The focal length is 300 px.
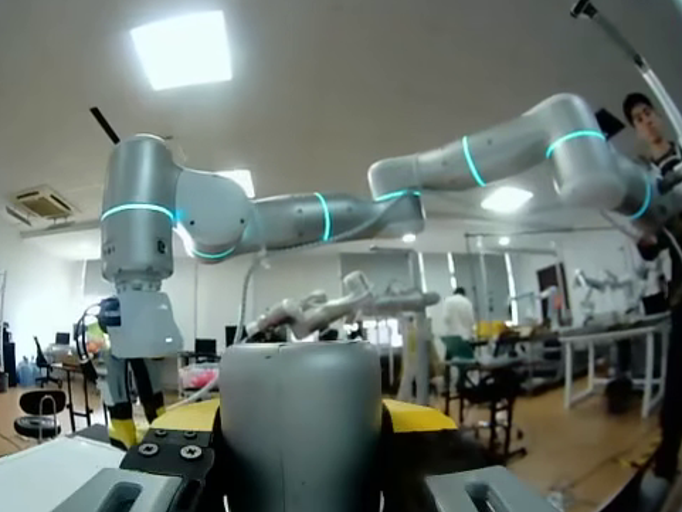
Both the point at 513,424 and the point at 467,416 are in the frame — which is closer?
the point at 513,424

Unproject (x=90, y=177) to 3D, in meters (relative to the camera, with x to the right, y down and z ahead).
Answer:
(-2.673, -0.915, 2.332)

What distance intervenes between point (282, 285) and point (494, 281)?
337.3cm

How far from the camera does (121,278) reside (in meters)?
0.288

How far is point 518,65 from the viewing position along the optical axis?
1.600 metres

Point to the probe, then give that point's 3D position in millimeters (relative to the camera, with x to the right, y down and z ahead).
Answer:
(299, 450), at (-10, 50, 65)

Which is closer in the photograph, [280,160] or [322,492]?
[322,492]

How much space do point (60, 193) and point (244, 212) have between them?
3844 millimetres

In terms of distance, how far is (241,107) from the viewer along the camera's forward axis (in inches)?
79.86

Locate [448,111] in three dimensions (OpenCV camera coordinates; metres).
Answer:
(0.932, -1.223, 2.220)

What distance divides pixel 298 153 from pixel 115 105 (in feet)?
5.710

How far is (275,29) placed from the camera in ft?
4.588

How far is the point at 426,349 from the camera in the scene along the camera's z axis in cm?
200.3

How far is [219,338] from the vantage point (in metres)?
4.166

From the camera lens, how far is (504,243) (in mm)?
4521

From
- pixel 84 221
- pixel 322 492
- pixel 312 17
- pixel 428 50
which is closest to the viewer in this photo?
pixel 322 492

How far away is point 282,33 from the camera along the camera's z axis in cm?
143.9

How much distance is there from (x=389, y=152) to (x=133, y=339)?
288.5 centimetres
